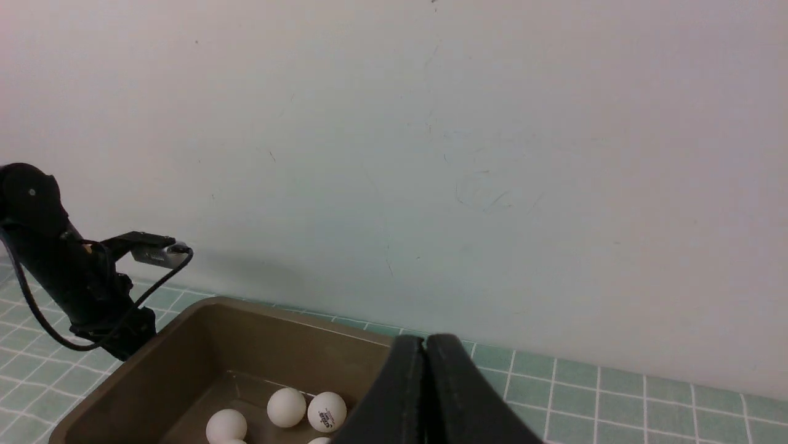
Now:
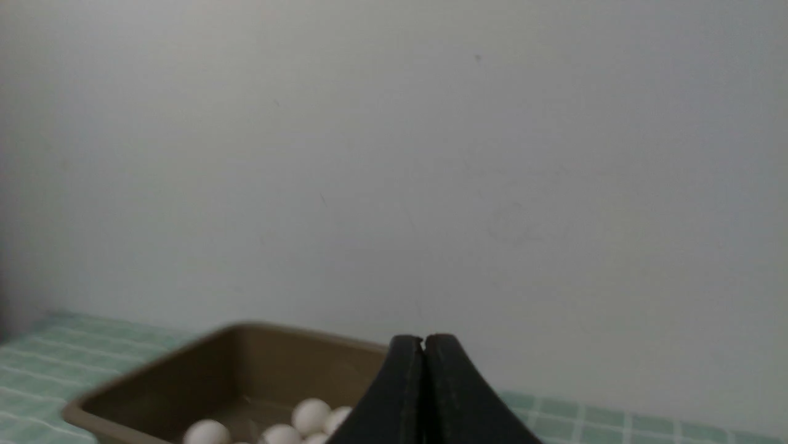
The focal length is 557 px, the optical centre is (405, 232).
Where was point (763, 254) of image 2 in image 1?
[748, 240]
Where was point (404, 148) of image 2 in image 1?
[366, 117]
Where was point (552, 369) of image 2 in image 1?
[528, 328]
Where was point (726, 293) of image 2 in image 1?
[705, 273]
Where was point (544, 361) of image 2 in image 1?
[520, 321]
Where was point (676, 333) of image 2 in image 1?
[651, 305]
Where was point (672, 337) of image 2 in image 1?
[647, 307]
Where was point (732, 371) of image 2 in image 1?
[702, 337]
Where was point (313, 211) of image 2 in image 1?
[271, 177]
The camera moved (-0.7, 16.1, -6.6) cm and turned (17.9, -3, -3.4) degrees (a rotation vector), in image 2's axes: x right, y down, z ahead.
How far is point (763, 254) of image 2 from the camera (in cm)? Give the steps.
Match in image 1: (748, 240)
Lens distortion: small
Corrected for the turn = (748, 240) rotated by (-17.9, 3, 3.4) degrees = (807, 449)
Parallax in y = 449 - 254 = 195 px
Pixels from centre = 449 - 232 = 217 px
Depth = (focal length * move down - pixels from centre * move ahead) / parallax = (557 * 16.1 - 217 * (-6.6)) / 195 = (8967.7 - (-1432.2)) / 195 = 10399.9 / 195 = 53.3 cm
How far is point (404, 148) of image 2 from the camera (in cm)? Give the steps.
Match in image 1: (366, 117)
Lens distortion: small
Corrected for the turn = (366, 117) rotated by (-17.9, 3, 3.4) degrees = (397, 292)
Parallax in y = 292 - 148 = 144 px
Pixels from centre = 292 - 232 = 60 px
Depth = (focal length * move down - pixels from centre * move ahead) / parallax = (557 * 16.1 - 60 * (-6.6)) / 144 = (8967.7 - (-396)) / 144 = 9363.7 / 144 = 65.0 cm
